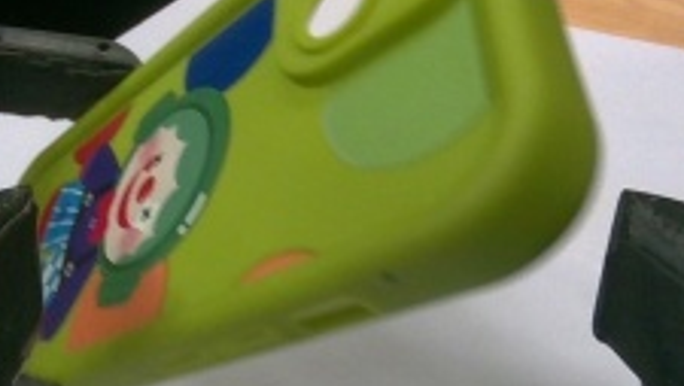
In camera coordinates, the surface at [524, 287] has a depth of 11.5 inches.
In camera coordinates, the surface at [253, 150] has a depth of 4.0 inches.
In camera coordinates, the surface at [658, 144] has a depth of 13.3 inches.
